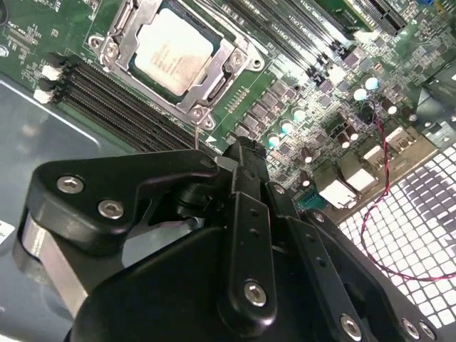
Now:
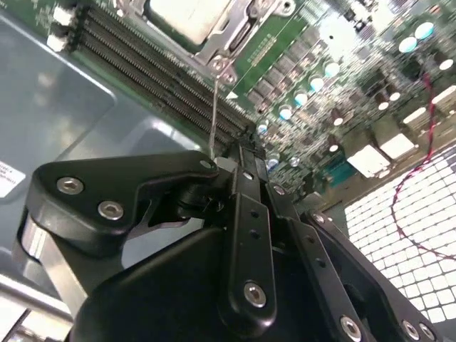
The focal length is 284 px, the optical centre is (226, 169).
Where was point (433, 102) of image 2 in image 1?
[386, 140]
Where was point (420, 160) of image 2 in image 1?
[381, 191]
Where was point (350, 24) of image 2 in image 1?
[312, 78]
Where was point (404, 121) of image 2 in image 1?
[364, 157]
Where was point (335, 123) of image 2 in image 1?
[306, 161]
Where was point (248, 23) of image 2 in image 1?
[224, 77]
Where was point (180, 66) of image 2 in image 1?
[162, 114]
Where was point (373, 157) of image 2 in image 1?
[341, 189]
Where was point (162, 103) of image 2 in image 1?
[145, 148]
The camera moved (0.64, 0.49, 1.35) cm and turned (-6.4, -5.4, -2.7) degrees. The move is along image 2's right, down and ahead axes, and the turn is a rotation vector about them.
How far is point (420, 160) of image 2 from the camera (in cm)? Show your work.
In image 1: (381, 191)
Lens distortion: small
With the camera's turn undone = (381, 191) rotated by (6.4, 5.4, 2.7) degrees = (416, 168)
Shift in y = 168 - 160 = 8 px, too small to triangulate
Depth by eye ~ 16.8 cm
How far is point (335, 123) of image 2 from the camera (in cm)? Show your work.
In image 1: (306, 161)
Lens distortion: small
With the camera's turn undone = (306, 161) rotated by (6.4, 5.4, 2.7) degrees = (338, 133)
Shift in y = 133 - 123 = 10 px
Pixels from centre = 133 - 169 = -36 px
Depth = (focal length * move down - pixels from centre * move ahead) / shift = (284 * 0.49 - (-36) * 1.35) / 10 = (139.16 - (-48.6)) / 10 = 187.76 / 10 = 18.8 cm
